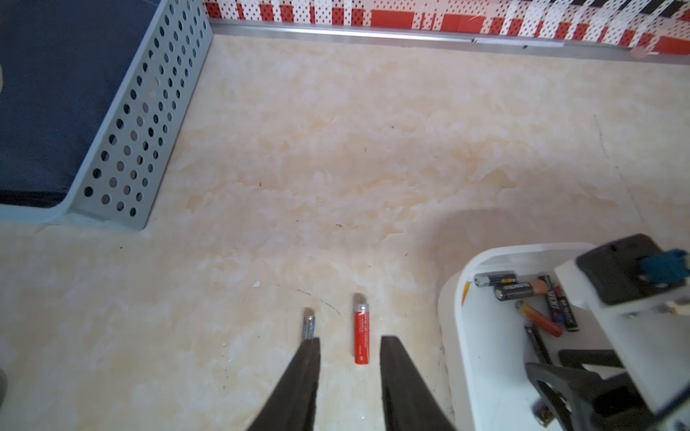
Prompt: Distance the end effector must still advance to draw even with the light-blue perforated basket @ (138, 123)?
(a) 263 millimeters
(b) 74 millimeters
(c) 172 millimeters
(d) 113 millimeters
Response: c

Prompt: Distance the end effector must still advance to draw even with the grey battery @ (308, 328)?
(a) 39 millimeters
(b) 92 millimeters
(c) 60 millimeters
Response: b

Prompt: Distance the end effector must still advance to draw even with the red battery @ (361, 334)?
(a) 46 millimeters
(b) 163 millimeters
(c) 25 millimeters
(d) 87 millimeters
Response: d

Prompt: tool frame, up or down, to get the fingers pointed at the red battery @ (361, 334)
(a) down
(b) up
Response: a

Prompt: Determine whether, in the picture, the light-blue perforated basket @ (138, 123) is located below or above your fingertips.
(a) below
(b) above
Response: b

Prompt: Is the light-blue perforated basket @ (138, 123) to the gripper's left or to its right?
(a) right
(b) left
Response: b

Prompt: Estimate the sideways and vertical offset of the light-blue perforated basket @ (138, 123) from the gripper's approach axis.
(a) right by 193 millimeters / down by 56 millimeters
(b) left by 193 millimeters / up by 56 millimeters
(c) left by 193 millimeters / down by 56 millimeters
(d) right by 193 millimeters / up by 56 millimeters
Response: b

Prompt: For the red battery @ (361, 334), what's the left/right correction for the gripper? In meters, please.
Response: Right by 0.013 meters.

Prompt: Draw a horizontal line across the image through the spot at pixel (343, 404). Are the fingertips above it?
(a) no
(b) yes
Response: b

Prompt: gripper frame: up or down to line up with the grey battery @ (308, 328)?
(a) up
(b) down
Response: b

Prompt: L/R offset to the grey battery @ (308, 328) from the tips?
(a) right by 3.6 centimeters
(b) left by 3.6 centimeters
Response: b

